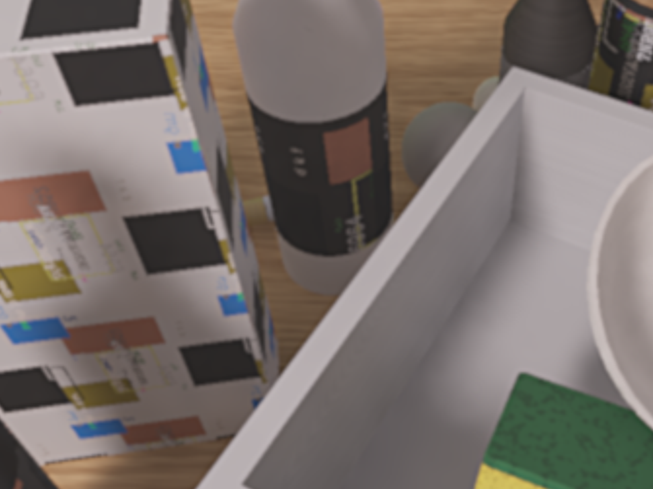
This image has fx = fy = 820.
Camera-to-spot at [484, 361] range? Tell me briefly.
Maybe 19 in.
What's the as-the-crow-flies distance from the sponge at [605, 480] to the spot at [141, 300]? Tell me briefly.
Roughly 8 in.
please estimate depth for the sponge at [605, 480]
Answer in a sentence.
The depth is 13 in.
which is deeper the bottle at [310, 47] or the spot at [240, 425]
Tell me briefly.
Probably the spot at [240, 425].
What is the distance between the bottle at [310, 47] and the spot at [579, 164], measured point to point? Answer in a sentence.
It comes to 8 in.
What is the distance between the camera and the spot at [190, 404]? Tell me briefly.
Maybe 17 in.
